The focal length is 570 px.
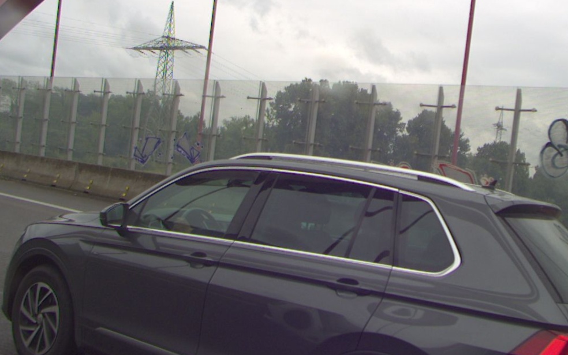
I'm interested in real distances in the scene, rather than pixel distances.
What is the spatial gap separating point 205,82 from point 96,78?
226 inches

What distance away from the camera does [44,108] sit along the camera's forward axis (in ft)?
82.9

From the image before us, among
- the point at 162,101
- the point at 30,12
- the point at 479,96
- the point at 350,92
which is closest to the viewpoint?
the point at 479,96

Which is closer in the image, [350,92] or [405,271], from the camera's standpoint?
[405,271]

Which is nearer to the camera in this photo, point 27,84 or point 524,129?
point 524,129

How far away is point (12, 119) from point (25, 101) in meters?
0.91

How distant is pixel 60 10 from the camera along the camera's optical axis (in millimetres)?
27451

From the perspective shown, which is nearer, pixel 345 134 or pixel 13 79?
pixel 13 79

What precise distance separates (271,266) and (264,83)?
1517cm

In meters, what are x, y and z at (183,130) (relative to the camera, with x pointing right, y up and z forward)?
(-3.24, 1.49, 19.58)

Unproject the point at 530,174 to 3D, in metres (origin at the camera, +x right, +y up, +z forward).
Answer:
(5.63, 0.07, 12.42)

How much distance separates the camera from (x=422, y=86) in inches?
560

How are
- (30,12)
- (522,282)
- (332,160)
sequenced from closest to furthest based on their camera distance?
1. (522,282)
2. (30,12)
3. (332,160)

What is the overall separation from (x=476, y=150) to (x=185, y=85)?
10699mm

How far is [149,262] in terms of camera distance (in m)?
3.42

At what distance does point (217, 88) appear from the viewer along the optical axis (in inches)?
747

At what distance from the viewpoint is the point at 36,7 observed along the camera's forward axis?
29997 millimetres

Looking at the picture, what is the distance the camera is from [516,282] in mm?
2260

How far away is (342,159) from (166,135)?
5492 cm

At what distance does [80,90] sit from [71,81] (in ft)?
2.67

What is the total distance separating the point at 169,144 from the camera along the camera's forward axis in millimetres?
20242

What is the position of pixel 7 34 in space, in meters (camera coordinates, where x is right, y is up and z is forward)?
(-14.07, 7.04, 31.70)

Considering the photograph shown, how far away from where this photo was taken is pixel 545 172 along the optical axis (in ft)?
40.0
